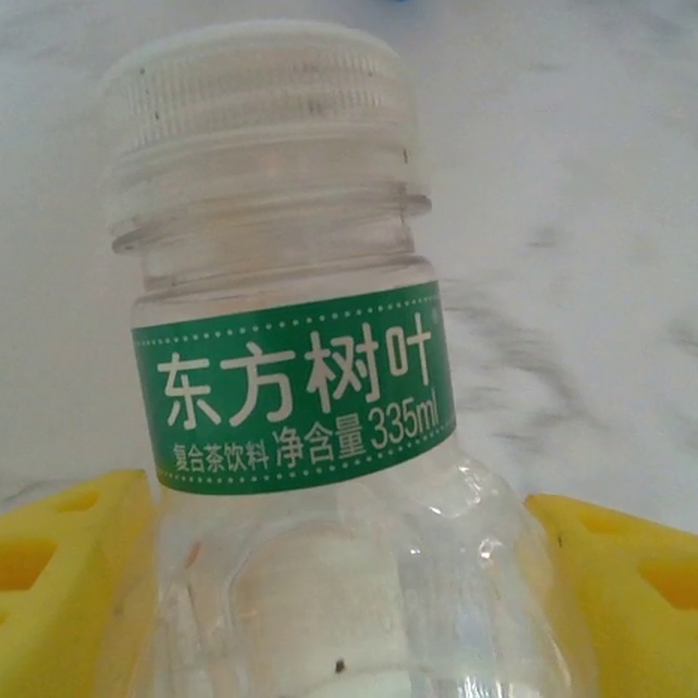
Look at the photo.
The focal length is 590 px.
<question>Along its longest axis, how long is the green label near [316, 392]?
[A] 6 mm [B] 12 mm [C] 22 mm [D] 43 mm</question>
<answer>[D]</answer>
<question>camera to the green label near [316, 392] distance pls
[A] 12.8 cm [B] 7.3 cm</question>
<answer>[B]</answer>
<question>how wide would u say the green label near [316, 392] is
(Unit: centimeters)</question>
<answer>2.3 cm</answer>
